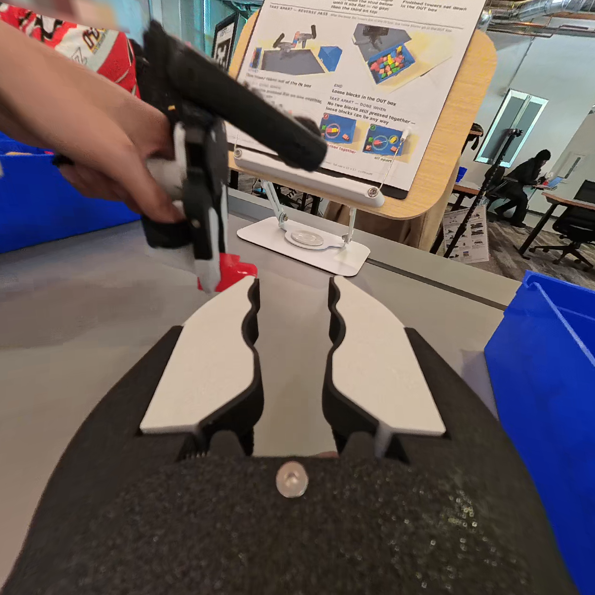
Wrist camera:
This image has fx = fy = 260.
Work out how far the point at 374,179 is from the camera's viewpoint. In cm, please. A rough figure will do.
33 centimetres
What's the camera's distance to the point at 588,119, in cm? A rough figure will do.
435 centimetres
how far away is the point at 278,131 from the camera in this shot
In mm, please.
181 millimetres
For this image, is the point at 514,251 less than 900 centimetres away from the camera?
yes
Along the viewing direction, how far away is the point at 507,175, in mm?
4499 millimetres
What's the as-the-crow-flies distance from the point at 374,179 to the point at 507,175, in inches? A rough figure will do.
227 inches
